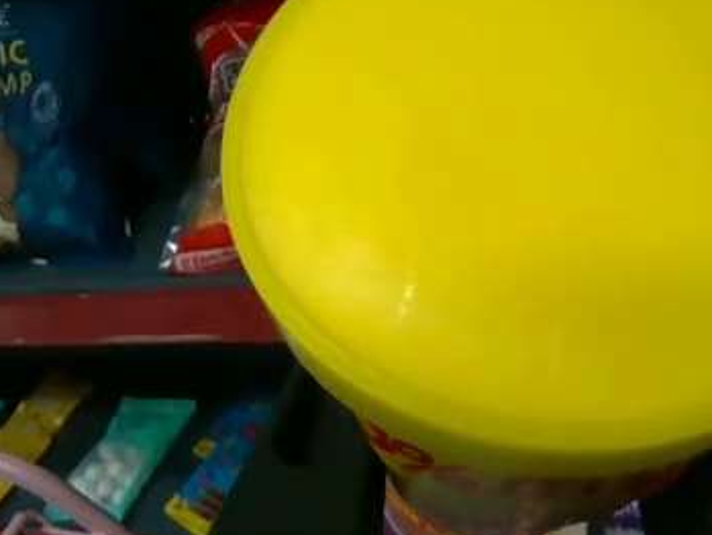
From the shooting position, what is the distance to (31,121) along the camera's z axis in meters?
0.59

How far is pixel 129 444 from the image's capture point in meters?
0.94

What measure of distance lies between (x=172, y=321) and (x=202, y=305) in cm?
3.2

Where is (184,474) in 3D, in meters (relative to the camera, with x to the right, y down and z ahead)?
(-0.218, 0.270, 0.886)

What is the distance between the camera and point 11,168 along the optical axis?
0.58 meters

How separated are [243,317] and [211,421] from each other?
0.51m

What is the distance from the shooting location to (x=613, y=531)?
63.3cm

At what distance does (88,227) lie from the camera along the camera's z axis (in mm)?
575

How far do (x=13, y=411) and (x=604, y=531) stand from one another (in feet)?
2.93

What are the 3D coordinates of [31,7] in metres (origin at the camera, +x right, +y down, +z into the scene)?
(-0.267, -0.217, 0.598)

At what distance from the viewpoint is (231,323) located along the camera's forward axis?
481 mm

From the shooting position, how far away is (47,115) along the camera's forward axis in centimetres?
58.3

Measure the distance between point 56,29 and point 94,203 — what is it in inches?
5.92

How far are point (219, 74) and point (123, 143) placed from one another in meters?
0.16

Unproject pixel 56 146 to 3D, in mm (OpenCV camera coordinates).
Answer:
(-240, -98, 578)

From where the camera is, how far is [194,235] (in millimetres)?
510

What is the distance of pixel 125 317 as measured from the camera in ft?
1.71

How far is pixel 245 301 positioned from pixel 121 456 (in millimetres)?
565
